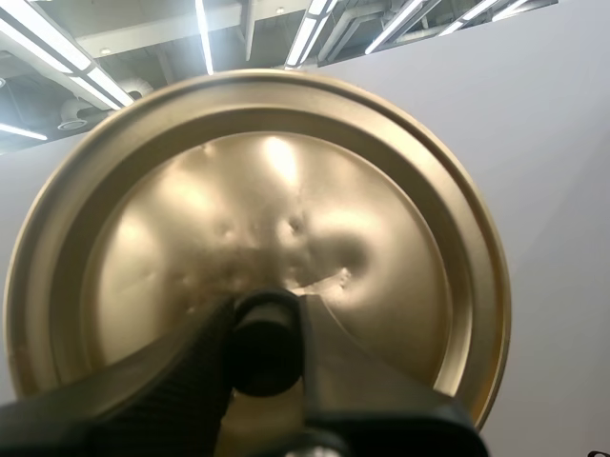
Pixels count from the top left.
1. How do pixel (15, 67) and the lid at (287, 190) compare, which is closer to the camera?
The lid at (287, 190)
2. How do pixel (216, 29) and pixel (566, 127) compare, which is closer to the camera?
Pixel (566, 127)
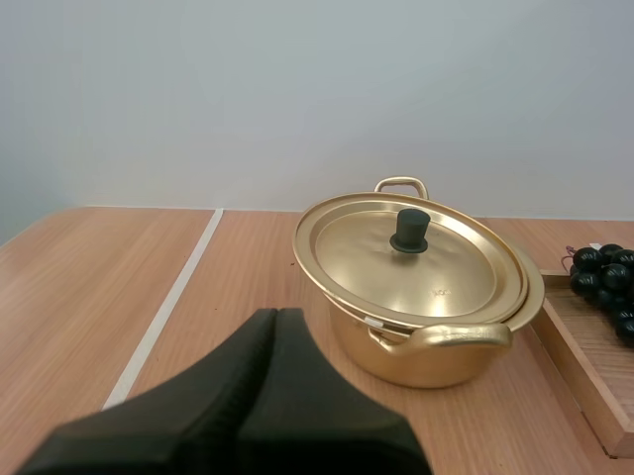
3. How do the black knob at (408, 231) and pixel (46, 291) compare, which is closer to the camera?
The black knob at (408, 231)
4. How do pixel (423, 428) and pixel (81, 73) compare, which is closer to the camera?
Pixel (423, 428)
